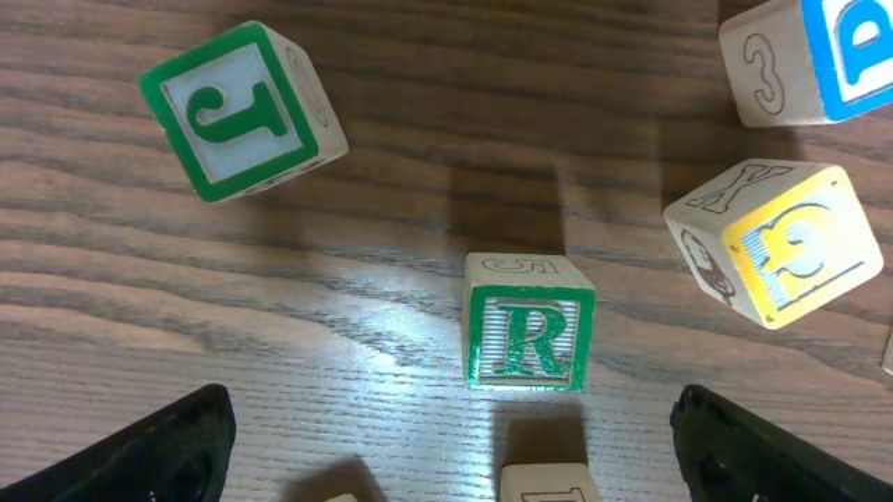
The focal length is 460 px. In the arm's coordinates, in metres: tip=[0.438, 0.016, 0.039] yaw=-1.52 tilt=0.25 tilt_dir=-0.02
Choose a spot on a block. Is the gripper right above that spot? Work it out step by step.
Block: at (770, 230)
Where the gripper would land: (443, 329)
Gap right in the image: about 0.074 m
Gap up in the image: about 0.037 m
Image right, in the arm's axes = (cos(yaw), sin(yaw)) = (cos(-1.52), sin(-1.52)) = (0.051, -0.999)
Image up, in the arm's axes = (-sin(yaw), cos(yaw)) = (0.999, 0.051)
Move = gap right * image right + gap up * image up = 0.074 * (0.051, -0.999) + 0.037 * (0.999, 0.051) = (0.041, -0.072) m
New position = tip + move = (0.438, 0.016) + (0.041, -0.072) = (0.479, -0.056) m
Distance to move = sqrt(0.041^2 + (-0.072)^2) = 0.083 m
Lined up (within 0.02 m)? 0.083 >= 0.02, so no
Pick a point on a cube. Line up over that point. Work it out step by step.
Cube: at (528, 311)
Where the gripper would land: (443, 329)
Gap right in the image: about 0.020 m
Gap up in the image: about 0.017 m
Image right, in the arm's axes = (cos(yaw), sin(yaw)) = (cos(-1.52), sin(-1.52)) = (0.051, -0.999)
Image up, in the arm's axes = (-sin(yaw), cos(yaw)) = (0.999, 0.051)
Move = gap right * image right + gap up * image up = 0.020 * (0.051, -0.999) + 0.017 * (0.999, 0.051) = (0.018, -0.019) m
New position = tip + move = (0.438, 0.016) + (0.018, -0.019) = (0.456, -0.003) m
Distance to move = sqrt(0.018^2 + (-0.019)^2) = 0.026 m
Lined up before moving (within 0.02 m)? 0.026 >= 0.02, so no
